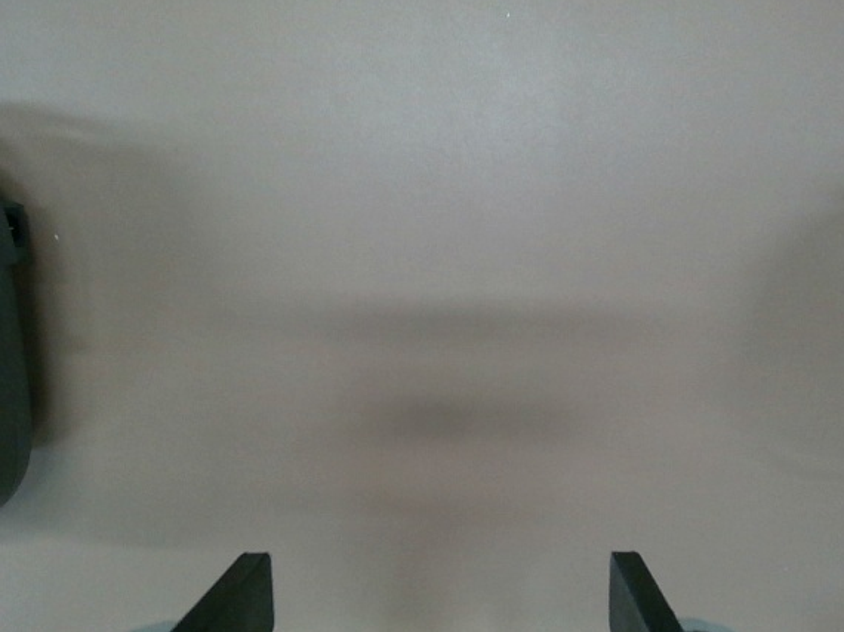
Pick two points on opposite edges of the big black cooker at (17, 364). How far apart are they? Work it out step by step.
Actual size ≈ 26.0 cm
Endpoints: (17, 203), (17, 489)
Size in the image = 489 - 203 = 286 px
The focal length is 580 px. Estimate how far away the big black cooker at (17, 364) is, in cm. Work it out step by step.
Depth = focal length · actual size / size in the image = 580 · 26.0 / 286 = 52.7 cm
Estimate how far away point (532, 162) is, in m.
0.49
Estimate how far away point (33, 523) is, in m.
0.60
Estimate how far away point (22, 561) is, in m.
0.62
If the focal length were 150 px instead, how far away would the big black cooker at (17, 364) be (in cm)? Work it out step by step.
Depth = focal length · actual size / size in the image = 150 · 26.0 / 286 = 13.6 cm
